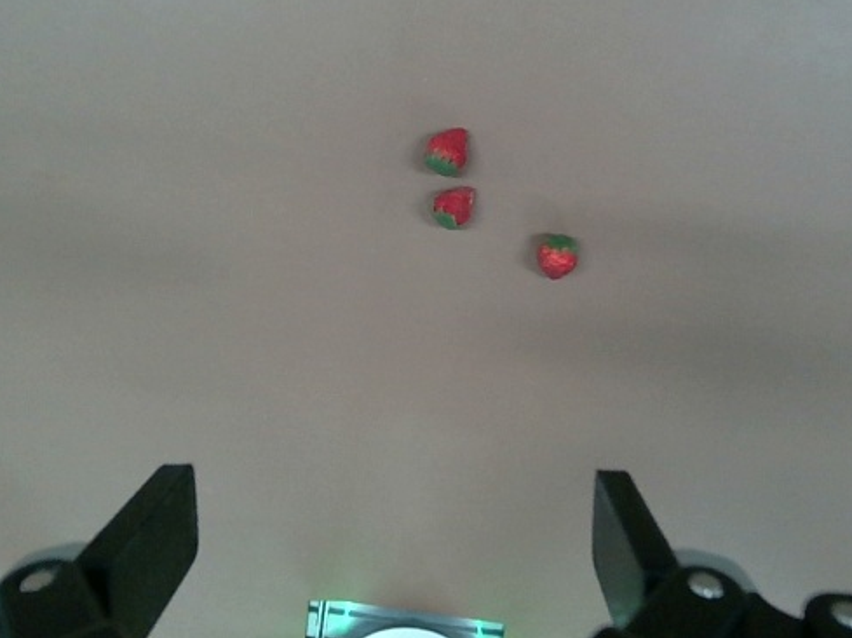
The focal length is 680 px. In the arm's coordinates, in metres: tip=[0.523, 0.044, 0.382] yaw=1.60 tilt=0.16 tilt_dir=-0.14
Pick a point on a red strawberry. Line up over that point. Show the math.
Red strawberry: pixel (446, 150)
Where the gripper would land: (439, 179)
Gap right in the picture ≈ 0.007 m
Gap up in the picture ≈ 0.026 m
Picture right, in the arm's axes = (cos(yaw), sin(yaw)) = (cos(1.60), sin(1.60)) = (-0.029, 1.000)
Picture up, in the arm's axes = (-sin(yaw), cos(yaw)) = (-1.000, -0.029)
Move = gap right * picture right + gap up * picture up = 0.007 * (-0.029, 1.000) + 0.026 * (-1.000, -0.029) = (-0.026, 0.006) m
Target = tip + move = (0.523, 0.044) + (-0.026, 0.006) = (0.497, 0.050) m
Length of the move = sqrt((-0.026)^2 + 0.006^2) = 0.027 m
Lined up before the move (within 0.02 m)? 0.027 >= 0.02, so no
